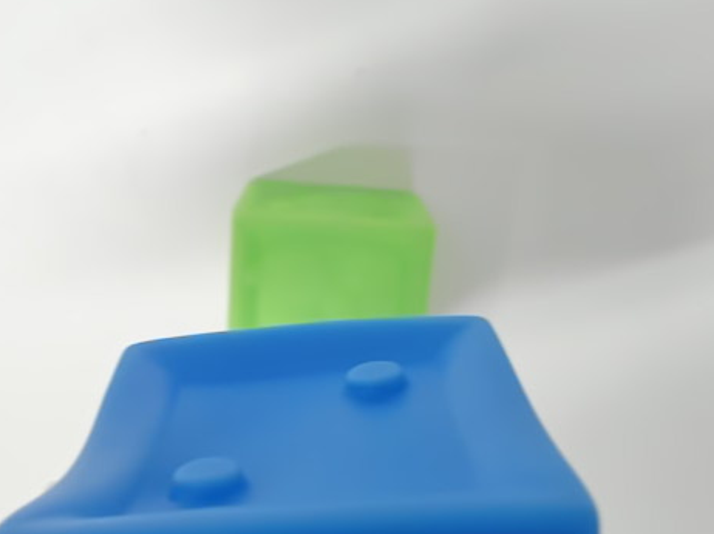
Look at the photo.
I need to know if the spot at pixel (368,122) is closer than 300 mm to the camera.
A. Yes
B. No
A.

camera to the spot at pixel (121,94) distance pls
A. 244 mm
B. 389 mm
A.

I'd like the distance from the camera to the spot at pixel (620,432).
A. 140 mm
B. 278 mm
B.

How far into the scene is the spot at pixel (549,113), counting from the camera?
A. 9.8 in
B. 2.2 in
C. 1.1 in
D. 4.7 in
A.

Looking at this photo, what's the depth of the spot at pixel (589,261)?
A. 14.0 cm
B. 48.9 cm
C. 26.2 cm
C.

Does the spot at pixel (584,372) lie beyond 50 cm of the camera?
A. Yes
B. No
B.

